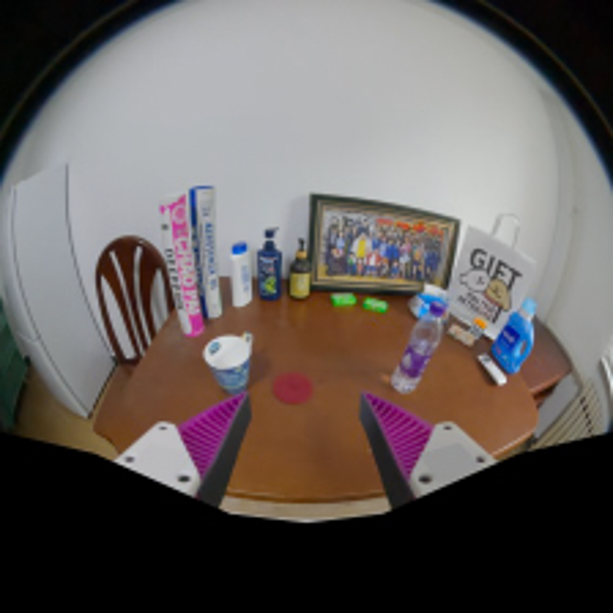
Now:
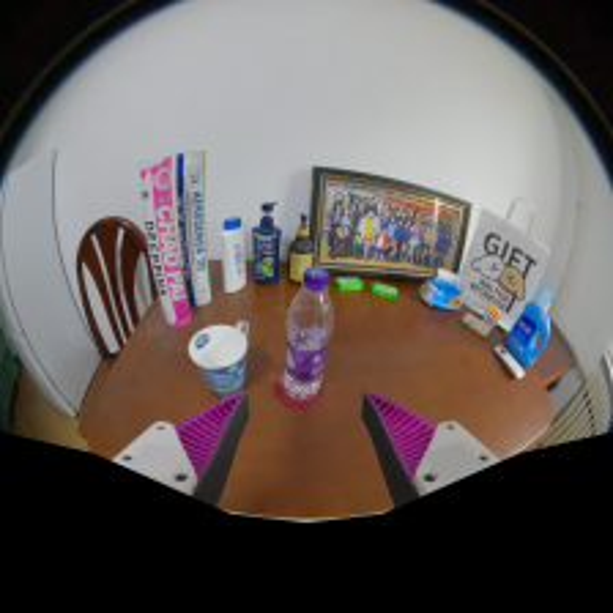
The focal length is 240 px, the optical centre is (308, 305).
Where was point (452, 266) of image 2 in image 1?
[442, 280]
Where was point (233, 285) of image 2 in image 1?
[241, 301]
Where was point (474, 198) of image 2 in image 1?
[463, 214]
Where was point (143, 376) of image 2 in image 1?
[163, 377]
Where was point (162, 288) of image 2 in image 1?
[180, 304]
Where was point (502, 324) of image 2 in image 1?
[488, 333]
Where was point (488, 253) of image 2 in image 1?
[474, 267]
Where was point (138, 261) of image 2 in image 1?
[154, 277]
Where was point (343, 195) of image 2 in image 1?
[338, 219]
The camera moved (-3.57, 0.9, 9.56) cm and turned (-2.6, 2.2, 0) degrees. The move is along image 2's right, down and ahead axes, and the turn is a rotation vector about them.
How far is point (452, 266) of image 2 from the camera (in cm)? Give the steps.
Match in image 1: (442, 280)
Lens distortion: too large to triangulate
Depth by eye ~ 82.1 cm
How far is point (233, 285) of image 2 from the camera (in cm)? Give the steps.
Match in image 1: (241, 301)
Lens distortion: small
Corrected for the turn = (241, 301) rotated by (2.6, -2.2, 0) degrees = (231, 290)
Parallax in y = 290 - 285 = 5 px, too small to triangulate
Depth by eye ~ 65.0 cm
